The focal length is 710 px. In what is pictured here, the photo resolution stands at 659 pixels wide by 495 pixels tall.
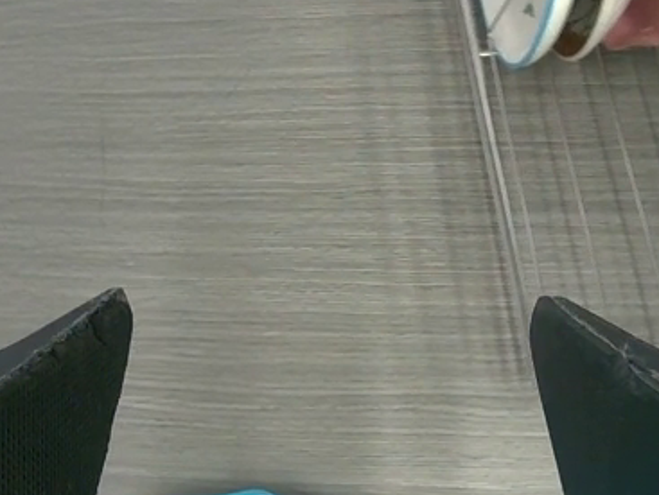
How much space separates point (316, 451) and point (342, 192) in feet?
0.469

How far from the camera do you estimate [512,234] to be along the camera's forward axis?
37.5cm

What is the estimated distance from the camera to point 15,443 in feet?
0.318

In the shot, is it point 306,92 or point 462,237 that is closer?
point 462,237

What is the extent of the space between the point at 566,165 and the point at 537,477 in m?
0.170

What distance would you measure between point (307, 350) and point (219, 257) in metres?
0.074

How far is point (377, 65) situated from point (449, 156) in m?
0.076

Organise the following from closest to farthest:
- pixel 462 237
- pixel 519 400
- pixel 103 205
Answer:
pixel 519 400
pixel 462 237
pixel 103 205

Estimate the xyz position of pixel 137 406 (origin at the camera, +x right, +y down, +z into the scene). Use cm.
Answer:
(-10.2, 8.5, 38.2)

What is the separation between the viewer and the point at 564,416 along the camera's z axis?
0.424ft

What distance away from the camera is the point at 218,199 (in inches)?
16.30

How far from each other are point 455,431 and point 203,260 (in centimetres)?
16.6

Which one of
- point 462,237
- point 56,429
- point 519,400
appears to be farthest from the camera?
point 462,237

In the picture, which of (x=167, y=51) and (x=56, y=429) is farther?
(x=167, y=51)

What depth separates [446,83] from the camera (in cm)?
42.1

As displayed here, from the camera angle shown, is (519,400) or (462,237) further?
(462,237)

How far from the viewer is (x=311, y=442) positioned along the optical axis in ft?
1.198

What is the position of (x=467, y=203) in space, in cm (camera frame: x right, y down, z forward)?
(7.8, -2.5, 39.6)

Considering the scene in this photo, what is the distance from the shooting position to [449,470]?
1.158 feet

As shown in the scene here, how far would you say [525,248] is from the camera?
0.382 meters

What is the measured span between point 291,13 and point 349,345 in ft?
0.714

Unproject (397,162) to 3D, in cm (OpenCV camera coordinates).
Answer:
(4.0, -5.0, 40.8)

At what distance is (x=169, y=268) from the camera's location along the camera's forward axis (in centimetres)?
40.4
